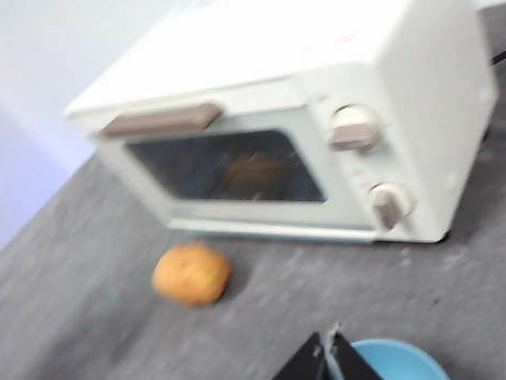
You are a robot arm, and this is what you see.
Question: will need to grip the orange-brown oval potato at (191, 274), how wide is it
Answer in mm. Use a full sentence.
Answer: Edge to edge, the orange-brown oval potato at (191, 274) spans 76 mm.

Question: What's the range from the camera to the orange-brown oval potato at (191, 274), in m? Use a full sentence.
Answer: From the viewpoint of this photo, the orange-brown oval potato at (191, 274) is 0.488 m away.

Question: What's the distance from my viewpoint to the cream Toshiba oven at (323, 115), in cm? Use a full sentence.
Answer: The cream Toshiba oven at (323, 115) appears at a camera distance of 35.1 cm.

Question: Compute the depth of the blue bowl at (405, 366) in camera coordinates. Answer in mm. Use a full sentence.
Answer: Seen from the camera, the blue bowl at (405, 366) lies at a depth of 344 mm.

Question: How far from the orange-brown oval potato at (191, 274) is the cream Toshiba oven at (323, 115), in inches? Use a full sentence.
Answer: Between the cream Toshiba oven at (323, 115) and the orange-brown oval potato at (191, 274), the distance is 8.9 in.

